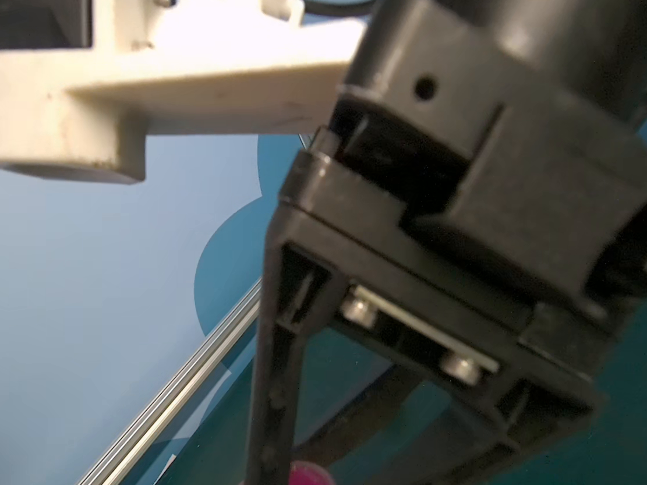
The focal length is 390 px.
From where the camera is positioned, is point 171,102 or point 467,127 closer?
point 467,127

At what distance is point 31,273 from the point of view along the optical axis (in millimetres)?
419

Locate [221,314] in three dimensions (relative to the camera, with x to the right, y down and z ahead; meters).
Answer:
(-0.161, 0.107, 0.597)

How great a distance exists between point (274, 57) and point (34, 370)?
1.595 ft

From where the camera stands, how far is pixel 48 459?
0.413 metres

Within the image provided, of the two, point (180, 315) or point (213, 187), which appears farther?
point (213, 187)

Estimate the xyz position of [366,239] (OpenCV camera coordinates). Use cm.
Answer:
(0.8, 0.0, 7.9)

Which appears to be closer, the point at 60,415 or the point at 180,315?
the point at 60,415

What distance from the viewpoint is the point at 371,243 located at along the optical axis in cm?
7.9

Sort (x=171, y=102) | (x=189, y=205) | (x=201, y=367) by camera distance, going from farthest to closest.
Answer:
(x=189, y=205), (x=201, y=367), (x=171, y=102)

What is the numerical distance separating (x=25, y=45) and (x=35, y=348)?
463 mm

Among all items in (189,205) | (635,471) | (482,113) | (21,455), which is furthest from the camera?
(189,205)

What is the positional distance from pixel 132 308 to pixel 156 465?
195 millimetres

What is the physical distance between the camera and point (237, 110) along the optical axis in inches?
3.85

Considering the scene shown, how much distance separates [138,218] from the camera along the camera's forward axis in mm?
514

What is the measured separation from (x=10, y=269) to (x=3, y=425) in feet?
0.515

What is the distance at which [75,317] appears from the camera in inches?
17.63

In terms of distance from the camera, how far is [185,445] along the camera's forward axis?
510 mm

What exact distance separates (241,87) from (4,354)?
470 millimetres

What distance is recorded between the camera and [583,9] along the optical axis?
7.6 centimetres

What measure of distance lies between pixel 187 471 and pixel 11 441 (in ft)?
0.648

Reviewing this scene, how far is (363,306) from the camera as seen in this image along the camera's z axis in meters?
0.081

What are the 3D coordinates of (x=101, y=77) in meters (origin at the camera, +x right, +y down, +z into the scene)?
(-0.042, -0.029, 0.073)
